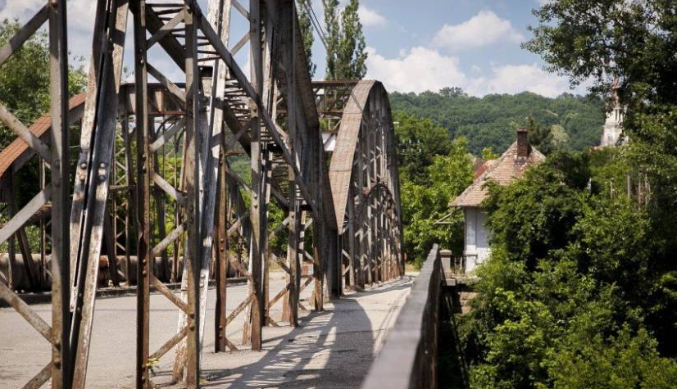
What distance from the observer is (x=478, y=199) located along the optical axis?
45.6 meters

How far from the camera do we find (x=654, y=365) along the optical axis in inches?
845

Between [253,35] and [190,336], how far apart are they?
5471mm

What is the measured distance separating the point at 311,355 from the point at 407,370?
10.3m

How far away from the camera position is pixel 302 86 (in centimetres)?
1790

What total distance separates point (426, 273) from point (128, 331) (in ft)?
33.8

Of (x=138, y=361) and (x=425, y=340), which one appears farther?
(x=138, y=361)

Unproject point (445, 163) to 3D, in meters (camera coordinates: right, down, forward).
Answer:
(8.25, -2.41, 67.62)

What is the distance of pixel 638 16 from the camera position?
2236 centimetres

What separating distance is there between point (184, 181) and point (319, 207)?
40.6 ft

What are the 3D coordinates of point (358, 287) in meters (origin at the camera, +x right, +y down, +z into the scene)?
(0.67, 3.12, 29.25)

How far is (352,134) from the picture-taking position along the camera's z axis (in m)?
25.1

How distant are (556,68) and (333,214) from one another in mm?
7429

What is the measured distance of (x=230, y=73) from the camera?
432 inches

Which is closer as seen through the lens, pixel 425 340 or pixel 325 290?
pixel 425 340

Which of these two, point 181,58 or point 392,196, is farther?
point 392,196

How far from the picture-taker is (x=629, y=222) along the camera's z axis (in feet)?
82.2

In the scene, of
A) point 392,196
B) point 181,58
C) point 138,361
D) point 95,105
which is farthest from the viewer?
point 392,196

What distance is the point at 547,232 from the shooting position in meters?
27.1

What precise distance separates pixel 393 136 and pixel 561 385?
17561 mm

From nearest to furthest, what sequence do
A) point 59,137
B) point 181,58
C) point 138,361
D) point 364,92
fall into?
point 59,137, point 138,361, point 181,58, point 364,92

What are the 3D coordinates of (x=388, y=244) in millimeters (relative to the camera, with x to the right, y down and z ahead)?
(2139, 2159, 37819)

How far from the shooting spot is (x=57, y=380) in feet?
18.1
